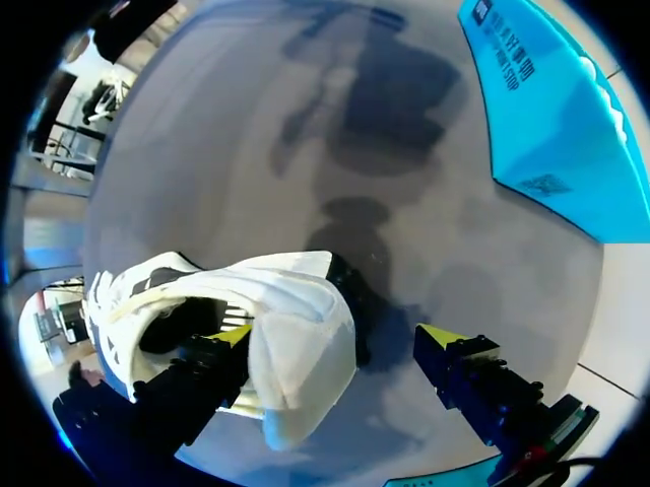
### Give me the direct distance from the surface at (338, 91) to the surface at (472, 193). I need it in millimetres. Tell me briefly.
153 millimetres

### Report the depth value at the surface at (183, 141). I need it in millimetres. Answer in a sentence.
Its depth is about 167 millimetres.

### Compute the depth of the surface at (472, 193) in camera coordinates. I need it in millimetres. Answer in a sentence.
It's about 157 millimetres away.

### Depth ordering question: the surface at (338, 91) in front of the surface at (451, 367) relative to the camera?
No

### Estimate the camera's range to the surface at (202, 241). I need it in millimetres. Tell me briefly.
Depth: 167 millimetres.

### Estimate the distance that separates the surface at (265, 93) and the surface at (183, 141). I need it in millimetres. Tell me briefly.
Just about 105 millimetres.

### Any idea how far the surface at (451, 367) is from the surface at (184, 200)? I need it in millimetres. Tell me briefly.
Straight line: 241 millimetres.

